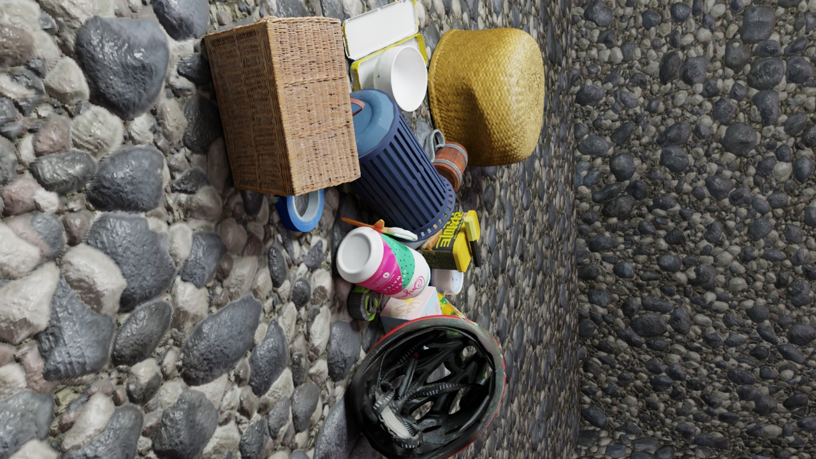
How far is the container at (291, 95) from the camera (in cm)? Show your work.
Opposite edges: (269, 18), (306, 193)
Physical size across the line of sight ≈ 20.7 cm
Size in the image = √((306 - 269)² + (193 - 18)²) = 179 px
Focal length ≈ 580 px
Distance from the camera = focal length · physical size / size in the image = 580 · 20.7 / 179 = 67.1 cm
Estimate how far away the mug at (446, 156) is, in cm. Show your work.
Opposite edges: (427, 137), (462, 180)
Physical size across the line of sight ≈ 11.5 cm
Size in the image = √((462 - 427)² + (180 - 137)²) = 55 px
Distance from the camera = focal length · physical size / size in the image = 580 · 11.5 / 55 = 121.3 cm
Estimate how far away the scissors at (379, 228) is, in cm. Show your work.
Opposite edges: (341, 217), (417, 240)
Physical size across the line of sight ≈ 12.6 cm
Size in the image = √((417 - 341)² + (240 - 217)²) = 79 px
Distance from the camera = focal length · physical size / size in the image = 580 · 12.6 / 79 = 92.5 cm
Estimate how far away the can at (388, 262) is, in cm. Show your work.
Opposite edges: (341, 242), (428, 285)
Physical size across the line of sight ≈ 15.7 cm
Size in the image = √((428 - 341)² + (285 - 242)²) = 97 px
Distance from the camera = focal length · physical size / size in the image = 580 · 15.7 / 97 = 93.9 cm
